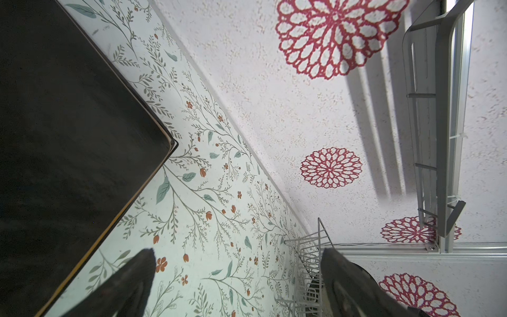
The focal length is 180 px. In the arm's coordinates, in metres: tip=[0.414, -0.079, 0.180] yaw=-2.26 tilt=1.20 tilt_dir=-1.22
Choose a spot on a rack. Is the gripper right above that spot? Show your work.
Rack: at (437, 38)
Spot straight below the gripper: (102, 258)
Error right in the picture ≈ 0.165 m
Error up in the picture ≈ 0.218 m
Picture right, in the arm's axes = (cos(yaw), sin(yaw)) = (cos(-2.26), sin(-2.26)) = (-0.636, -0.772)
Picture up, in the arm's axes = (-sin(yaw), cos(yaw)) = (0.772, -0.636)
Move = error right × picture right + error up × picture up = 0.165 × (-0.636, -0.772) + 0.218 × (0.772, -0.636) = (0.063, -0.266) m
Goal = tip + move = (0.414, -0.079) + (0.063, -0.266) = (0.477, -0.345) m
Length of the move = √(0.063² + (-0.266)²) = 0.273 m
Lined up (within 0.02 m)? 0.273 ≥ 0.02, so no
